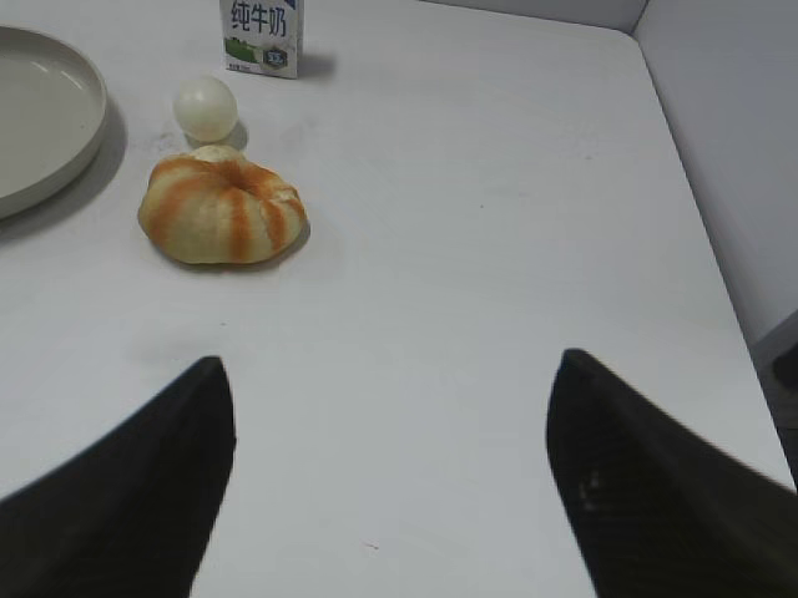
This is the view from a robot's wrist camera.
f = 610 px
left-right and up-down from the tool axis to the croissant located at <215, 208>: left 11.0 centimeters, then down 4.9 centimeters
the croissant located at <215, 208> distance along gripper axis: 27.5 centimeters
